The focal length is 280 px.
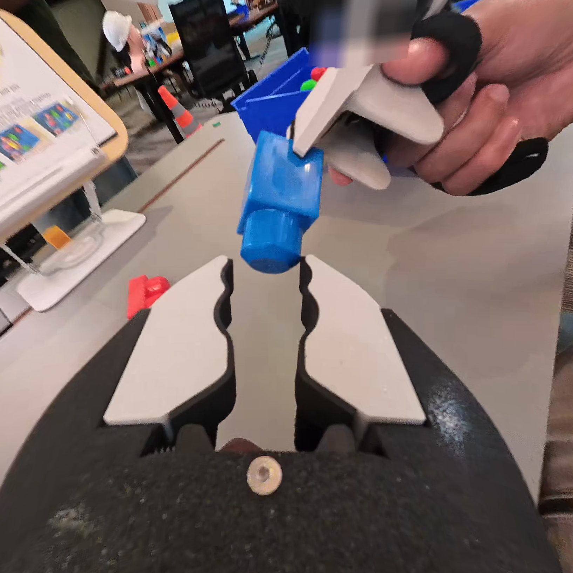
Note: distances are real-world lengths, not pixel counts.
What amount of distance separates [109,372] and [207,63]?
306.2 cm

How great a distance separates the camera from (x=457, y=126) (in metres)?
0.162

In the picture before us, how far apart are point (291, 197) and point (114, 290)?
358 millimetres

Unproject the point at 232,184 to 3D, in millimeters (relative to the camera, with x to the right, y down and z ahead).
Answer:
(-94, -178, 475)

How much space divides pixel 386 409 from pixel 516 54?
19.6cm

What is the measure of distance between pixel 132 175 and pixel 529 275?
3.684 ft

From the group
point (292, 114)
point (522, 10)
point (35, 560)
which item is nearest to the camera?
point (35, 560)

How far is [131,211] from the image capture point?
54.0 cm

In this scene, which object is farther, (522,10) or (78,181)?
(78,181)

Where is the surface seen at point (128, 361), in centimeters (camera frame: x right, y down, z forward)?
(-4.2, 2.0, 7.3)

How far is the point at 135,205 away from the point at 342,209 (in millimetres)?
440

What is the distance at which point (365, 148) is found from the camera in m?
0.167

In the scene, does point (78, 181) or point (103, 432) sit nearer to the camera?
point (103, 432)

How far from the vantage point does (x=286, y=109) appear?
1.222 feet

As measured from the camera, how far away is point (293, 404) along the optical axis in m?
0.210

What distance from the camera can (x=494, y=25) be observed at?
14.2 cm

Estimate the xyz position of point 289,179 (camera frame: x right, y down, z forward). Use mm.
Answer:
(1, -47, 121)

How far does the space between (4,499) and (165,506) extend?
3.0 cm

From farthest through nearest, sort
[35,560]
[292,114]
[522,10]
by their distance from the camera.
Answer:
[292,114]
[522,10]
[35,560]

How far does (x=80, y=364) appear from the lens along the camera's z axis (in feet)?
1.009

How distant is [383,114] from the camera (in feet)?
0.413

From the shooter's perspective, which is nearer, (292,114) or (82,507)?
(82,507)

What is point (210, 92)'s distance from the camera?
247.1cm
